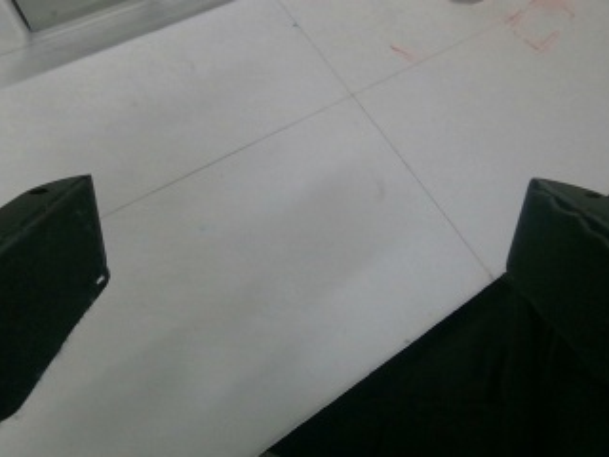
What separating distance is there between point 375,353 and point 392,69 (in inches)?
5.57

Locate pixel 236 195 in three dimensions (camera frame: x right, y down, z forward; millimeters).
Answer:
(-29, -14, 175)

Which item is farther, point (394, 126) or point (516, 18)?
point (516, 18)

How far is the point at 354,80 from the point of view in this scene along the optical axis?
20.8 cm

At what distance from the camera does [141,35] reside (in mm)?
194

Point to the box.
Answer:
[73,14]

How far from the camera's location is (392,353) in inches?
6.48

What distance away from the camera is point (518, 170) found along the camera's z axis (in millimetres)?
208

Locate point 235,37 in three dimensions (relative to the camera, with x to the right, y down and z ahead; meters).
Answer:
(-0.035, -0.095, 0.204)

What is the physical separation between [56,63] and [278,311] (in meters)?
0.150

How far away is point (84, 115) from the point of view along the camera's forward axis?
0.570ft

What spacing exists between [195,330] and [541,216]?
0.391ft

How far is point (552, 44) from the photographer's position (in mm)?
245

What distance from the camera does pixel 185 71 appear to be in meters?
0.191

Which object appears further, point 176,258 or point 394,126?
point 394,126

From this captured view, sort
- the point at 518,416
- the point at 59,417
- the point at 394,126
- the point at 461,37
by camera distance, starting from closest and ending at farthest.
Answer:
the point at 59,417, the point at 518,416, the point at 394,126, the point at 461,37

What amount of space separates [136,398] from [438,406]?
0.369 ft

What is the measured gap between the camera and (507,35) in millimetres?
240
